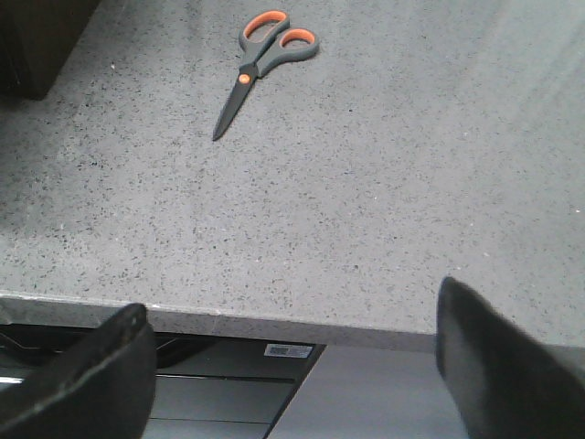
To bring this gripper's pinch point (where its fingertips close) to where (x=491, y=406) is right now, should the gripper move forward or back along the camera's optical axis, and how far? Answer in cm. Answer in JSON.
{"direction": "back", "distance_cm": 2.7}

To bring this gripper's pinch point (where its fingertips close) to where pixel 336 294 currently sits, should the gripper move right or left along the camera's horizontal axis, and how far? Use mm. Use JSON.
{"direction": "right", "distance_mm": 30}

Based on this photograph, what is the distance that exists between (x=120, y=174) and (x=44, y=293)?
102 mm

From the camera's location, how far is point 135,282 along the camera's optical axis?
294mm

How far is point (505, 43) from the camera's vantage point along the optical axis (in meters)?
0.553

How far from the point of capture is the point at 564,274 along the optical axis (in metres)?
0.359

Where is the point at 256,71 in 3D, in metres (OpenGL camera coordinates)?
(-0.032, 0.131, -0.431)

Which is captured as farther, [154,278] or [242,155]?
[242,155]

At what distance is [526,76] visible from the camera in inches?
20.40

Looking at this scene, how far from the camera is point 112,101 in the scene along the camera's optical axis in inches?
15.10

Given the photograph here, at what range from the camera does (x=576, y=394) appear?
0.228 feet

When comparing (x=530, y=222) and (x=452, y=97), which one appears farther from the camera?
(x=452, y=97)

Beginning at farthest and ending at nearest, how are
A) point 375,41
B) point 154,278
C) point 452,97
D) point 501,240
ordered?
point 375,41
point 452,97
point 501,240
point 154,278

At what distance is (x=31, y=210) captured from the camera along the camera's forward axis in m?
0.311

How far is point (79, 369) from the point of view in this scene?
8.2 cm

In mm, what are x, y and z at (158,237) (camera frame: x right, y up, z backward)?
(-92, -20, -316)

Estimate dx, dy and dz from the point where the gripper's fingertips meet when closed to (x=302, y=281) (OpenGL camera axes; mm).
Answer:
(6, -19, -199)

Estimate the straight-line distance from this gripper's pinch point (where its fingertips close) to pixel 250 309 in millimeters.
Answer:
186

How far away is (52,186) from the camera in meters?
0.325

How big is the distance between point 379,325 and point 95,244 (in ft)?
0.655

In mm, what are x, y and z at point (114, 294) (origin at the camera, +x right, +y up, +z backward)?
(-111, -55, -287)

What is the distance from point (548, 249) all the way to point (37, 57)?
43.4 cm

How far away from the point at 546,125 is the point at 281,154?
288 millimetres

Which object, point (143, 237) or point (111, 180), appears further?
point (111, 180)

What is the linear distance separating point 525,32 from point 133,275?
22.04 inches

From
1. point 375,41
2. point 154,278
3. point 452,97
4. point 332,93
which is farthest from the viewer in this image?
point 375,41

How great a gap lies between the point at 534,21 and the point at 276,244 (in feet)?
1.671
